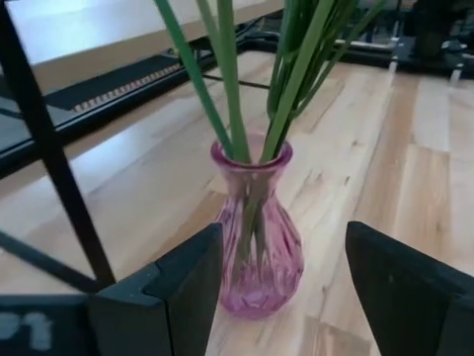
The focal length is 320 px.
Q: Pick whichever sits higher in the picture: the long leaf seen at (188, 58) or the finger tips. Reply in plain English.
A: The long leaf seen at (188, 58) is higher in the picture.
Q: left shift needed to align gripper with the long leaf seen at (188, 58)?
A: Yes.
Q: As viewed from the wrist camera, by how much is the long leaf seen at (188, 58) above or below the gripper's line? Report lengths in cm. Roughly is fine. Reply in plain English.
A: Estimate: 6 centimetres up.
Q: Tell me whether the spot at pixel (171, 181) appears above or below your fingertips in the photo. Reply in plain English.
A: In the photo, the spot at pixel (171, 181) is above the fingertips.
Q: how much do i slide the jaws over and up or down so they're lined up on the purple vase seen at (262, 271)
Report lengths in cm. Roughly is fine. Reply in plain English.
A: Shift 1 centimetre left and 5 centimetres down.
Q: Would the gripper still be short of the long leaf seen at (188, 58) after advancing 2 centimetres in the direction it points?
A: Yes.
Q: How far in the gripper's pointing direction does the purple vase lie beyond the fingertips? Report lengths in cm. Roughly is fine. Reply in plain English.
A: Roughly 4 centimetres ahead of the tips.
